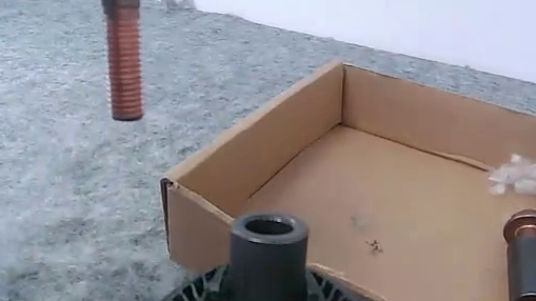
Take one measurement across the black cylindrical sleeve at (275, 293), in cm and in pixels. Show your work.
Actual size ≈ 1.7 cm
Endpoints: (229, 292), (305, 294)
Size in the image = √((305 − 229)² + (294 − 292)²) = 76 px
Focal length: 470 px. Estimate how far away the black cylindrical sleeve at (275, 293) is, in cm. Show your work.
Depth = focal length × actual size ÷ size in the image = 470 × 1.7 ÷ 76 = 10.5 cm
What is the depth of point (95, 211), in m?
0.227
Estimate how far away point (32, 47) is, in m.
0.395
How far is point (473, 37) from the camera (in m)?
0.394
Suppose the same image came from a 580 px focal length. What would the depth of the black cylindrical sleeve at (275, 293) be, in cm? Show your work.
Depth = focal length × actual size ÷ size in the image = 580 × 1.7 ÷ 76 = 13.0 cm
